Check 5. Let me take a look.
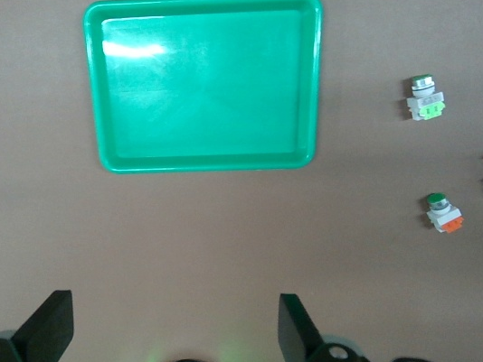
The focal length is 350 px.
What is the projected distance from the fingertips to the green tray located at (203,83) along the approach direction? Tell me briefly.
Roughly 39.1 cm.
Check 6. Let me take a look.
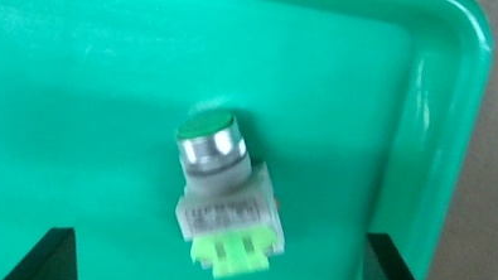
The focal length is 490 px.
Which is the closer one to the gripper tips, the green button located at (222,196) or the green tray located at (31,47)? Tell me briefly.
The green button — that one's closer.
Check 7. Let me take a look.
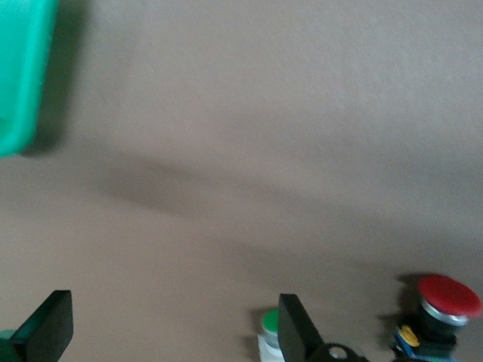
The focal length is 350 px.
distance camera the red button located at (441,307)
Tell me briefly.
I'd estimate 24.7 cm.
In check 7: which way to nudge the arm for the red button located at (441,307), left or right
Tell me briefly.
It's right for the red button located at (441,307).
